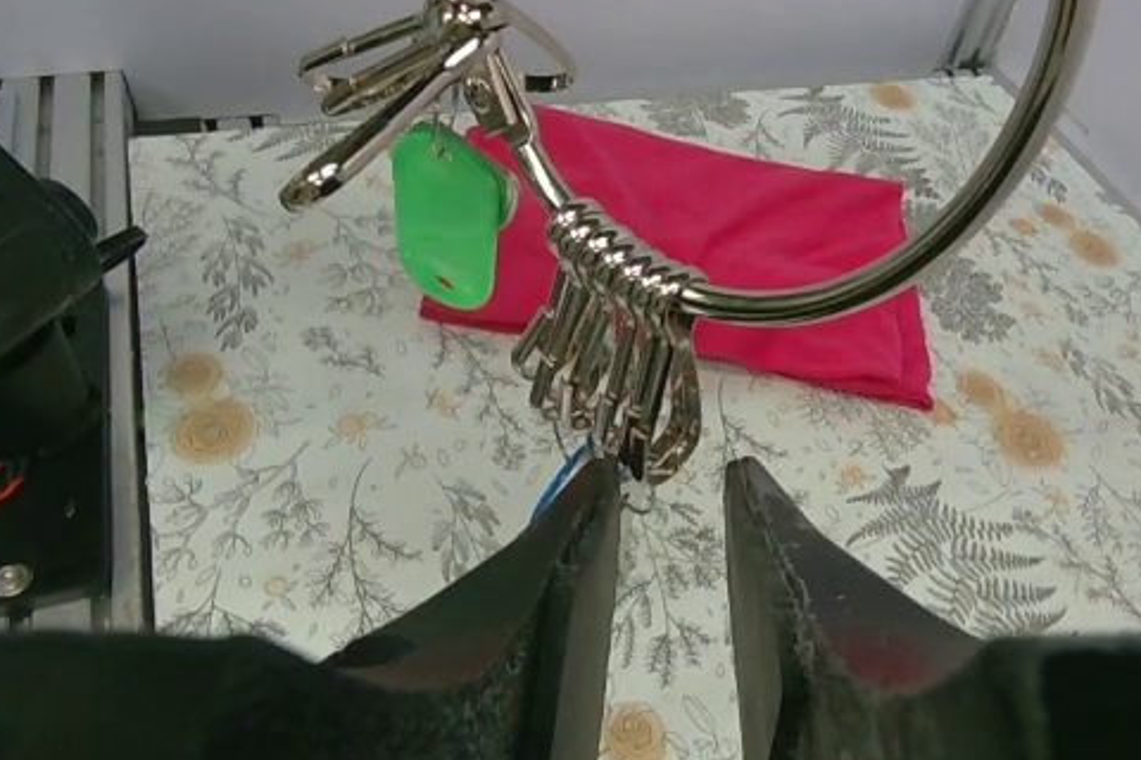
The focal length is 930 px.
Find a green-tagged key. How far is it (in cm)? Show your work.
Position in the image: (450, 186)
Endpoints: (395, 217), (507, 217)
Size in the image = 507 - 395 = 112 px
Real size: about 2.0 cm
Depth = focal length * real size / size in the image = 930 * 2.0 / 112 = 16.6 cm
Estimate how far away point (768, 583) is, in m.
0.094
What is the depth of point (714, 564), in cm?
46.0
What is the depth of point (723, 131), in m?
0.713
